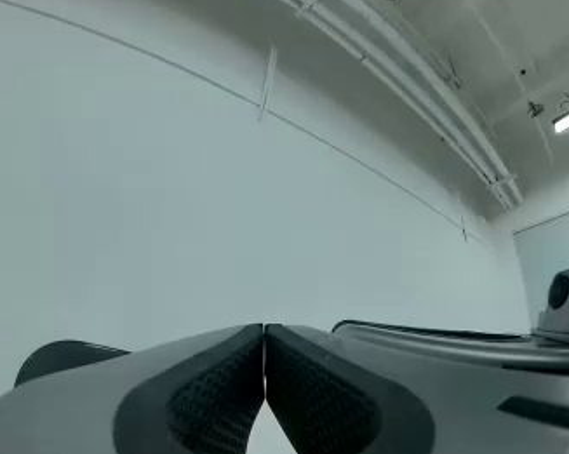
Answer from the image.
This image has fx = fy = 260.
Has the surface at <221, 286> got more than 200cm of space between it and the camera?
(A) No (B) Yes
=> A
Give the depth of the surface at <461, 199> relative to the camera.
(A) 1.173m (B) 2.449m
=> B
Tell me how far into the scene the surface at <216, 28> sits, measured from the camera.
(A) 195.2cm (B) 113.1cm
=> B
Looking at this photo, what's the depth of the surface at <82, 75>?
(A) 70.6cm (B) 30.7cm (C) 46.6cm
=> A
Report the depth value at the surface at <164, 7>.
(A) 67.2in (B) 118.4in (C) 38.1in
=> C
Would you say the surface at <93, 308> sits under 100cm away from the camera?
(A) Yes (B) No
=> A
